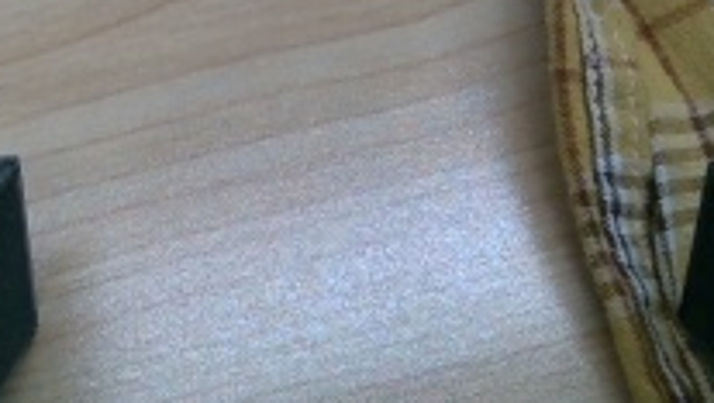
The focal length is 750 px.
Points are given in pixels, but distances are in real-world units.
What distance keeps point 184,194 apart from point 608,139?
0.061m

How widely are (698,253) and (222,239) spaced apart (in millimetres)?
60

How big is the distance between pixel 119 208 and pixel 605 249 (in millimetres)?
68

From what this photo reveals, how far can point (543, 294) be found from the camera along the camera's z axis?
0.344ft

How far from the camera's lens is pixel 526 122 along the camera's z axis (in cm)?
11.6

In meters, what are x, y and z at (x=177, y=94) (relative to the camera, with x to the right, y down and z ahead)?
(-0.028, -0.017, 0.113)

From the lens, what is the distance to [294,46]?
11.8 cm

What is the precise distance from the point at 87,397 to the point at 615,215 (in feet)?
0.246

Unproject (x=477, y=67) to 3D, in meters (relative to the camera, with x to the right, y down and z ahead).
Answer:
(0.019, -0.021, 0.120)

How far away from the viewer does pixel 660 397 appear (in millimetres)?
99

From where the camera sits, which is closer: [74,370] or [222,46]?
[74,370]

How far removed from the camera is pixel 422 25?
0.401 ft

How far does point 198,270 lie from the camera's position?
0.102 m

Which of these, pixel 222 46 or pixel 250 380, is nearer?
pixel 250 380

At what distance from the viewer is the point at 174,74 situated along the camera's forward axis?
0.115 metres

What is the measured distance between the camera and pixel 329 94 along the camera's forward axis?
11.5 centimetres

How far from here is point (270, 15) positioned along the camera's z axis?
0.121m

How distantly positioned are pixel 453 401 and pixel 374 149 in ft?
0.122

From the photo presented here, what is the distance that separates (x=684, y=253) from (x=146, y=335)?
2.92 inches

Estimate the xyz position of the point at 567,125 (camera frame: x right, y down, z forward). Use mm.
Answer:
(31, -11, 112)
